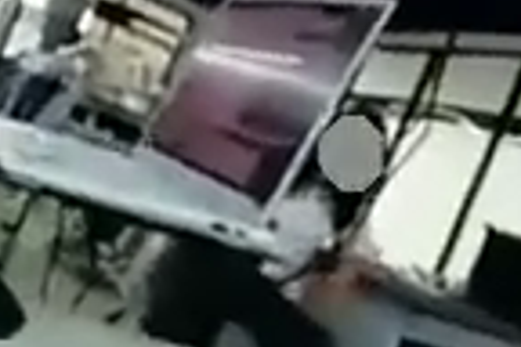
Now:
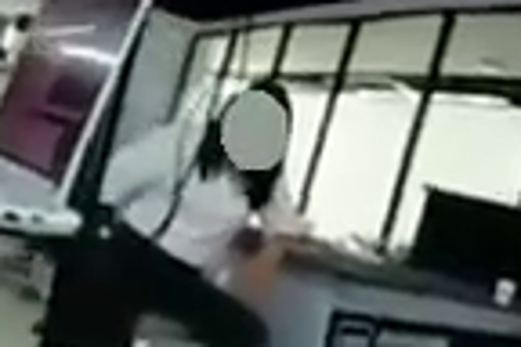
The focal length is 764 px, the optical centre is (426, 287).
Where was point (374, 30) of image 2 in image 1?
[453, 65]
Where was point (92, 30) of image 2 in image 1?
[296, 61]
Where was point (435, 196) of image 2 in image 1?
[495, 237]
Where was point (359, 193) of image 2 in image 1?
[420, 223]
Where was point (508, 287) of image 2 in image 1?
out of view
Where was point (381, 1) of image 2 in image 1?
[462, 37]
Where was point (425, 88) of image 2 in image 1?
[493, 128]
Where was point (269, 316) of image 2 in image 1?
[340, 337]
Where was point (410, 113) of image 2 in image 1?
[478, 151]
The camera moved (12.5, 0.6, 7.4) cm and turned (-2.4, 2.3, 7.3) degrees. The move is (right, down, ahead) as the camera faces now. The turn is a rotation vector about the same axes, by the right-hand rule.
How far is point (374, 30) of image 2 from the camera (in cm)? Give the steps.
In image 1: (453, 65)
Lens distortion: too large to triangulate
Depth by eye ~ 524.5 cm
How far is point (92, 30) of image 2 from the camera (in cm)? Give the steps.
In image 1: (296, 61)
Lens distortion: too large to triangulate
Depth by eye ~ 64.6 cm
